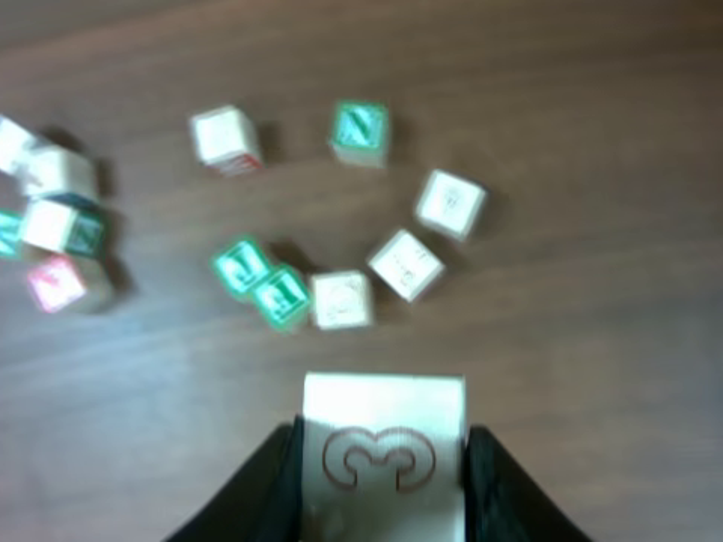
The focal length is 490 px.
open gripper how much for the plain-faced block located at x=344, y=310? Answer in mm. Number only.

34

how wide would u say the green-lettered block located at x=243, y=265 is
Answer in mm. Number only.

31

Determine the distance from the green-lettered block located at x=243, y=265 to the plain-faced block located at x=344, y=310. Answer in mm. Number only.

68

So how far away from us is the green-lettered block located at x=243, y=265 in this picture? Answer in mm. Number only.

296

